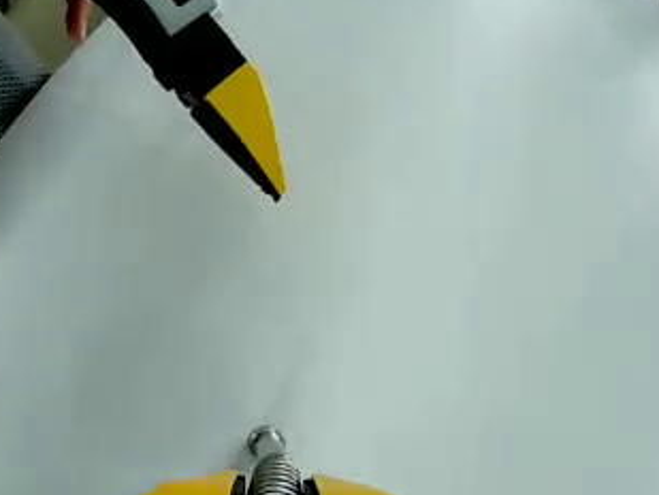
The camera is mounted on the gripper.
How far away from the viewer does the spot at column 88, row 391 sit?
0.181 m from the camera.
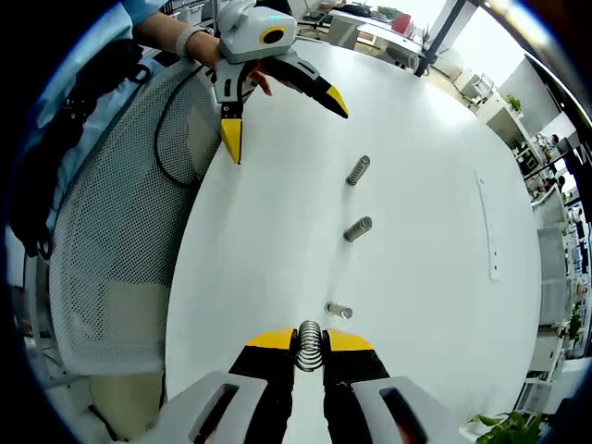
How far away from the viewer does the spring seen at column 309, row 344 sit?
0.094 m from the camera.
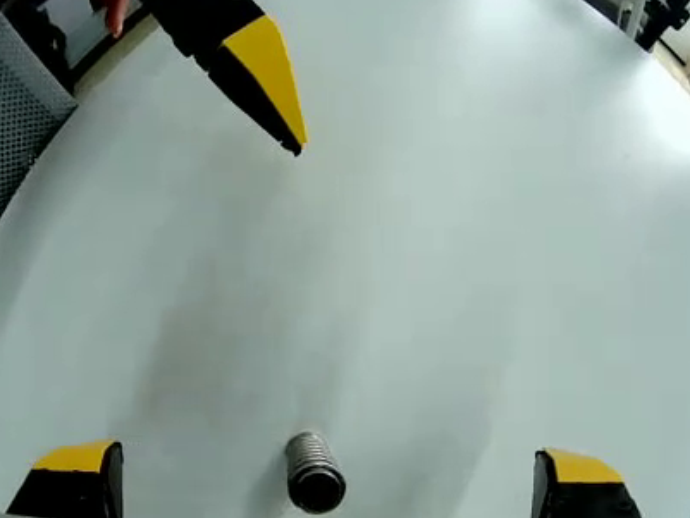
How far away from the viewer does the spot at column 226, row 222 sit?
0.163 m from the camera.
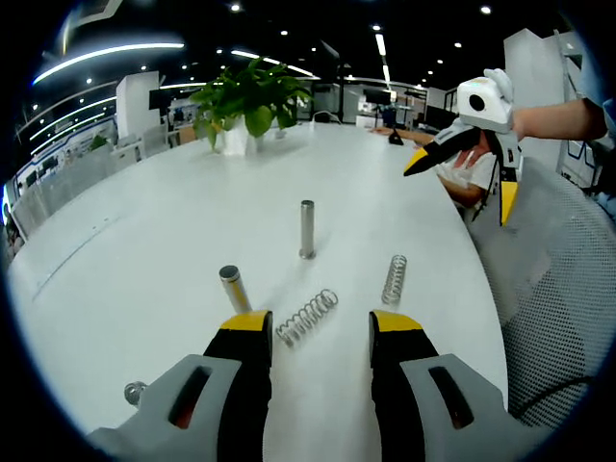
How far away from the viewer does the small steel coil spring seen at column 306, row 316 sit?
0.142 m from the camera.
